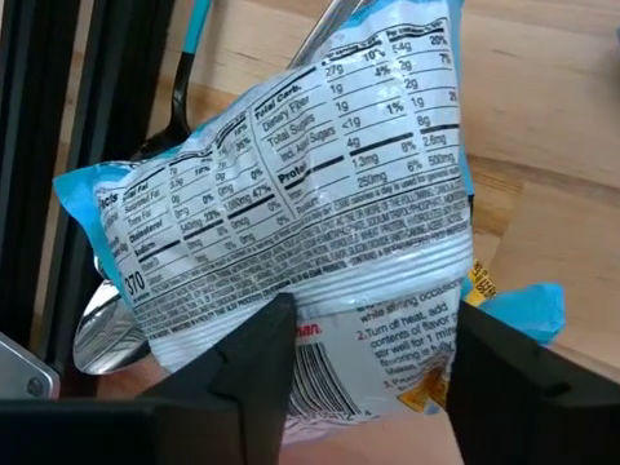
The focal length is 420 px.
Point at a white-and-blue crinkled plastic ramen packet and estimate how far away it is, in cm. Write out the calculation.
Pixel: (304, 204)
Edges: (253, 88), (432, 408)
Size in the image = sqrt((432 - 253)**2 + (408 - 88)**2) = 367 px
Physical size ~ 9.0 cm
Distance from the camera = focal length * physical size / size in the image = 420 * 9.0 / 367 = 10.3 cm
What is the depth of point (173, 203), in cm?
11.2
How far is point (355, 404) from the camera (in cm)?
9.9
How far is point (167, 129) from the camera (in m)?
0.174
